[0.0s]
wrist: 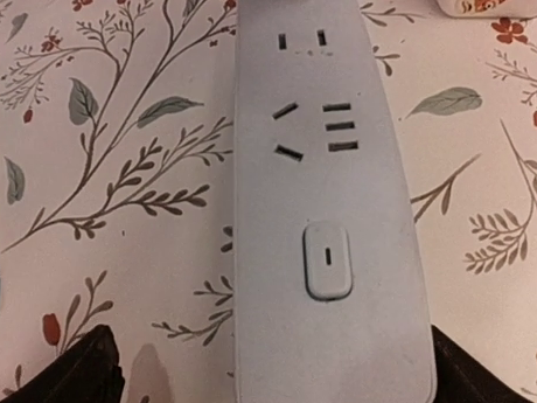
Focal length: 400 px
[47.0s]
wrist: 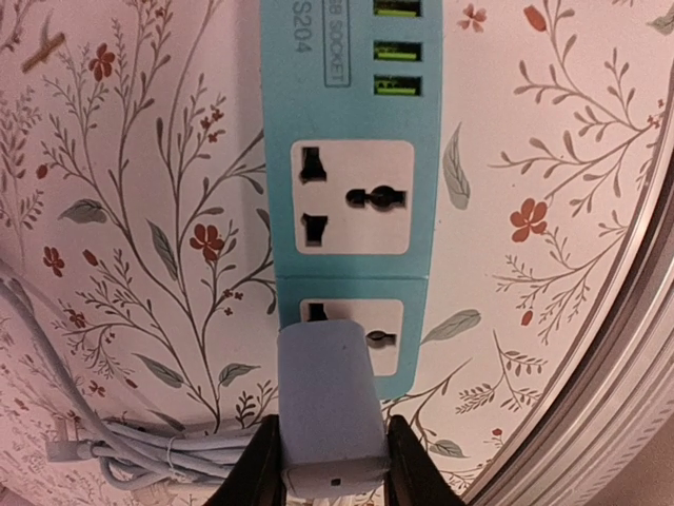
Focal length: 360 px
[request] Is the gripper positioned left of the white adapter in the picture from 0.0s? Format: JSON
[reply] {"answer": true}
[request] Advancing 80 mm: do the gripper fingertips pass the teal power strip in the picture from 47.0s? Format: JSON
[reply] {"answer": true}
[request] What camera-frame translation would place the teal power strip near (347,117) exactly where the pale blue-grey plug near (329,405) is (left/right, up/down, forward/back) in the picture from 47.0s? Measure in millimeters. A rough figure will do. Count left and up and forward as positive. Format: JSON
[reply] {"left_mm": 5, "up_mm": -74, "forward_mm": -8}
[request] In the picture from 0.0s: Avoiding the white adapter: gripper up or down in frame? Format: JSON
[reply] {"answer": "down"}
